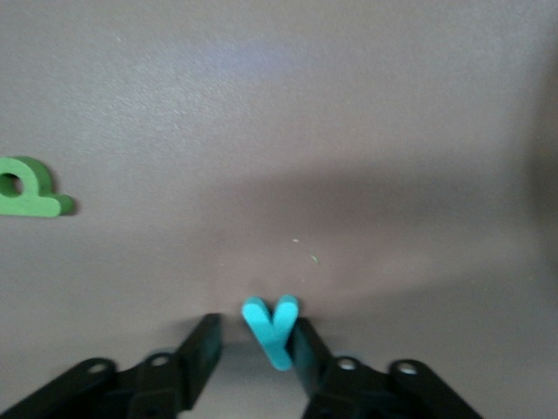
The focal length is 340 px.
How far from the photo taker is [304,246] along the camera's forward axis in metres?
0.145

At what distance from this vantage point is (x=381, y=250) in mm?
143

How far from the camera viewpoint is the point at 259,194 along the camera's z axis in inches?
5.58

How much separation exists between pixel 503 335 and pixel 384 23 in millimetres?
141

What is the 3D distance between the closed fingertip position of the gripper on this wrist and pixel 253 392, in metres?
0.027

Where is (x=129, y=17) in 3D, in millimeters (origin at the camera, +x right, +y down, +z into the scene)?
(-60, -76, 132)

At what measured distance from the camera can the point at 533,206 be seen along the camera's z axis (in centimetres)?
13.7

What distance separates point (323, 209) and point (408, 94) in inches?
2.20

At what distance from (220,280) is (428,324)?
0.309 feet

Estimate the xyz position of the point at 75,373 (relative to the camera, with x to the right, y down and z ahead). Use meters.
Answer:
(-0.066, 0.052, 0.107)

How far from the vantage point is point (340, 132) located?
0.136m

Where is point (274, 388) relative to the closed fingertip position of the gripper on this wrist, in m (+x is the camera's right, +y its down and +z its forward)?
(0.008, 0.024, -0.006)

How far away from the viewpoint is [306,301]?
14.9cm

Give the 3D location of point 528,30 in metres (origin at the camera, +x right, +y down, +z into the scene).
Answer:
(0.093, -0.067, 0.125)

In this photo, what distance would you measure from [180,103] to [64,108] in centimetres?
5.0

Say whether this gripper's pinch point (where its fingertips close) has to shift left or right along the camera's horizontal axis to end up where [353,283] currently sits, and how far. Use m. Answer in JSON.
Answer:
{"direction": "right", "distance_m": 0.042}

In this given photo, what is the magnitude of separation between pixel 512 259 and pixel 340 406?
0.336 feet

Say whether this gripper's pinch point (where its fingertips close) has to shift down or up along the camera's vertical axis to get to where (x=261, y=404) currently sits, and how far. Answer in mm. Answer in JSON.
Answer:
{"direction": "down", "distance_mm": 33}

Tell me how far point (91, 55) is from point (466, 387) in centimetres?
21.6

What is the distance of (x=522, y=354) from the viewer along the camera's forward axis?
0.487 ft

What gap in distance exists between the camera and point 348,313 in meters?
0.149

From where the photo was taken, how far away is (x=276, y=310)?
0.147 m
